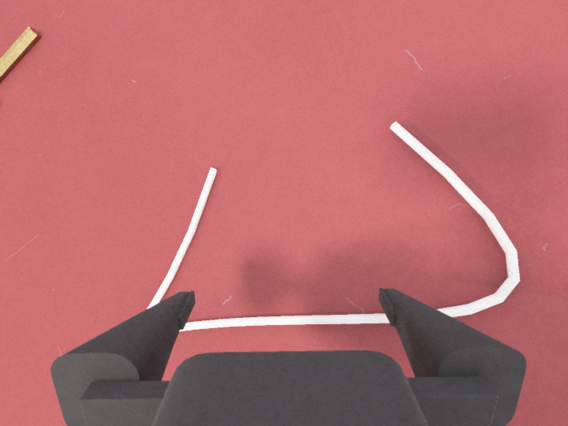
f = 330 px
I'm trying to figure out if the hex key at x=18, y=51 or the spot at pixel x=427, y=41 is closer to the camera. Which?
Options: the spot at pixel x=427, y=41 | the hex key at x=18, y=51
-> the spot at pixel x=427, y=41
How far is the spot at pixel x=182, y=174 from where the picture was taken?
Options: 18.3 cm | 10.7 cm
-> 18.3 cm
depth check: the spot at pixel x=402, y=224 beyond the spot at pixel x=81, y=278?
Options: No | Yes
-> No
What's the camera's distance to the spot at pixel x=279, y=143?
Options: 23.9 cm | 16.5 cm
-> 16.5 cm
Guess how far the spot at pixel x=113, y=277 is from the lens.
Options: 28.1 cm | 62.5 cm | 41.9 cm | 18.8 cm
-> 18.8 cm
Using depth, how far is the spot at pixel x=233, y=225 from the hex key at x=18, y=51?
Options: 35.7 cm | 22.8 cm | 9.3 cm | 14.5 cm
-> 22.8 cm
